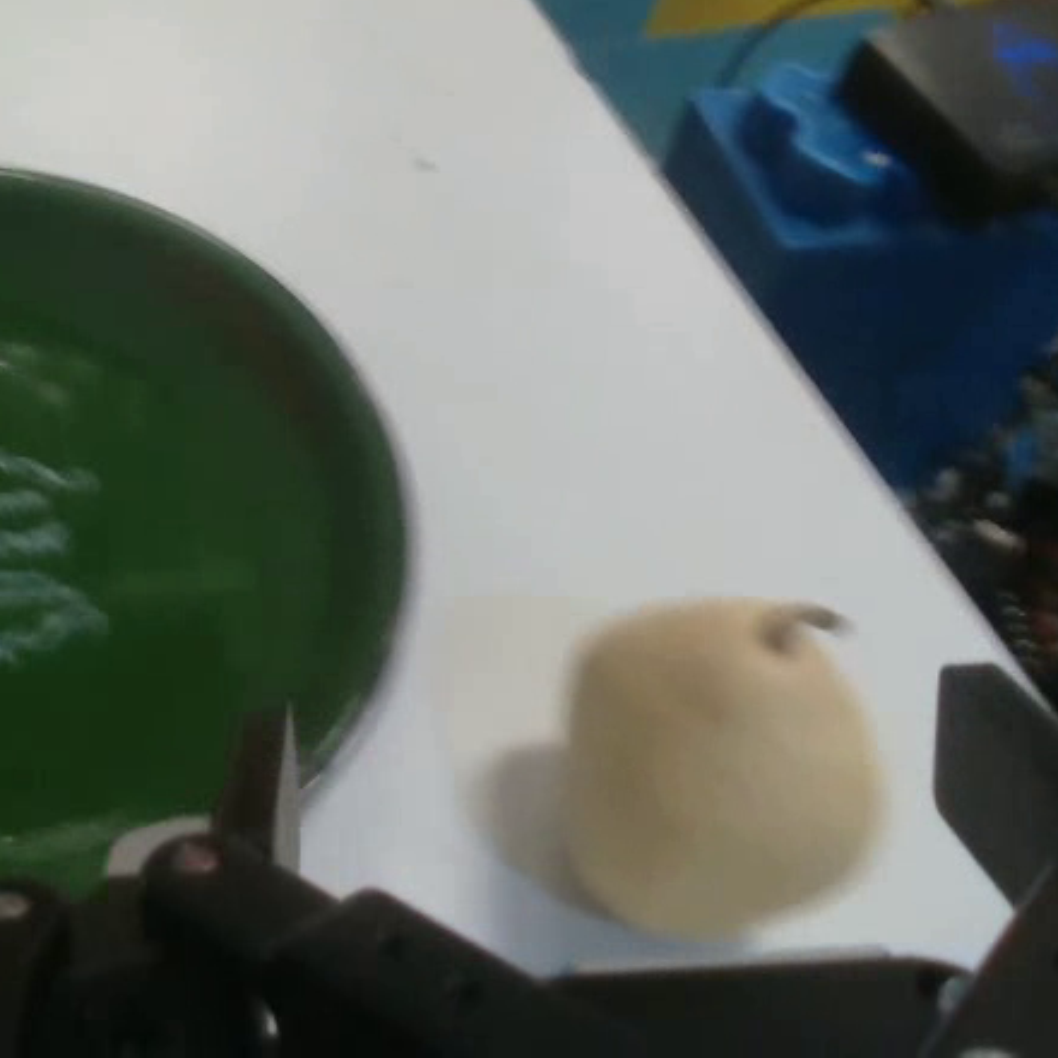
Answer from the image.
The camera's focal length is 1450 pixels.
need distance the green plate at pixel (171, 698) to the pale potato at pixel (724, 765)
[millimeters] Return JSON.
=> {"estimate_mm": 135}
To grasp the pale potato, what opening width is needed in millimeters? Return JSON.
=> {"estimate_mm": 70}
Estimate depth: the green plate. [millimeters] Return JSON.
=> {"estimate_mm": 361}
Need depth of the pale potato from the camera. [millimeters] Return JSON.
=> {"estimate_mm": 303}
